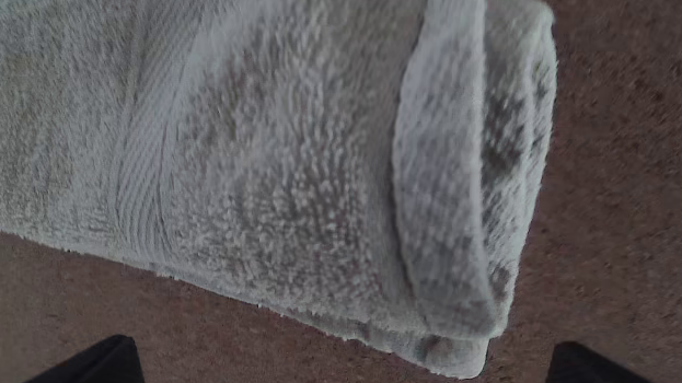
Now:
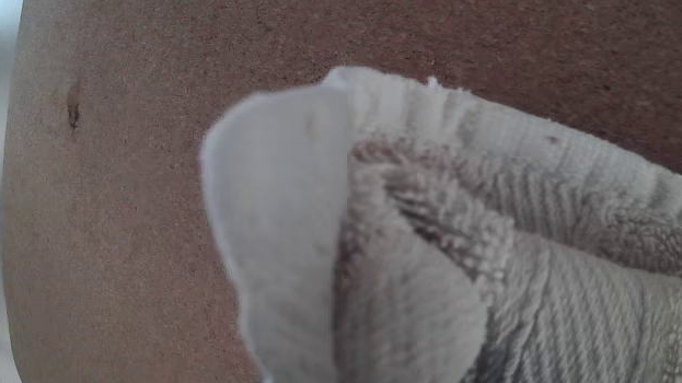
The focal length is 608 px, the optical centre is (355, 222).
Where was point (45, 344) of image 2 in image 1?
out of view
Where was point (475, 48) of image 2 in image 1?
out of view
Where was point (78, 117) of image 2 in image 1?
out of view
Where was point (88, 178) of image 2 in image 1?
out of view
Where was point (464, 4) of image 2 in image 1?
out of view
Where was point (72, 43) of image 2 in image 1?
out of view
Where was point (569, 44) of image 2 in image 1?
out of view
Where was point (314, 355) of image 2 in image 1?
moved
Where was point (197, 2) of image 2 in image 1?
out of view
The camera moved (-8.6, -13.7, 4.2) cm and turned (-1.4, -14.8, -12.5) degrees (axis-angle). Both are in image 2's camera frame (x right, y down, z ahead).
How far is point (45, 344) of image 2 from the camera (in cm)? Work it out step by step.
In image 1: out of view, so can't triangulate
Depth by eye ~ 34.5 cm
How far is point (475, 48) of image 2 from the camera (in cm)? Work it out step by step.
In image 1: out of view, so can't triangulate
Depth by eye ~ 13.9 cm
